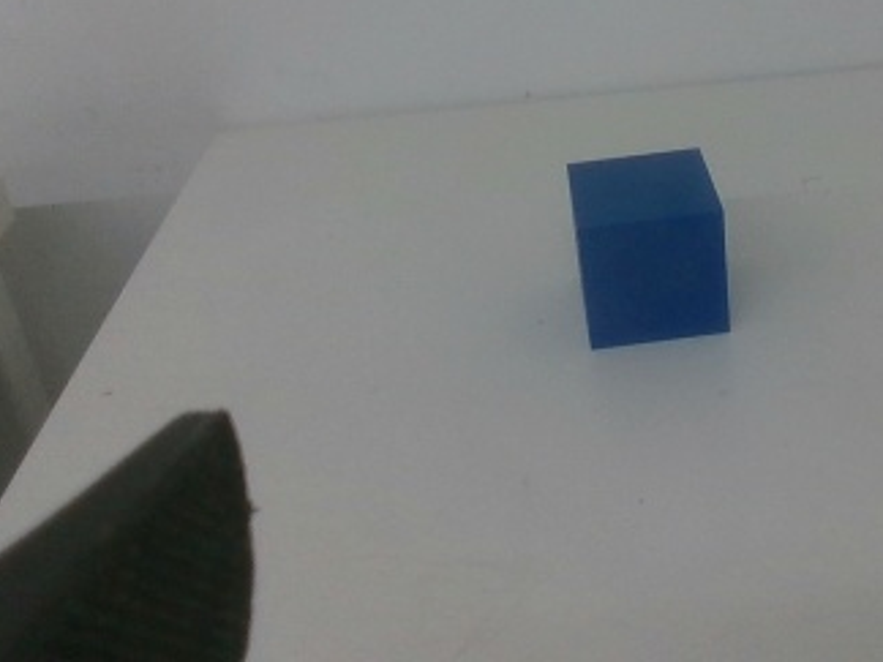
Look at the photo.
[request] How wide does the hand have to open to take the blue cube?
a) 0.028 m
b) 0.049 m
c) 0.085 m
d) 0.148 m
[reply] b
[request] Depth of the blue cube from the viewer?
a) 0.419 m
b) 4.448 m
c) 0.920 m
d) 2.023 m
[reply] a
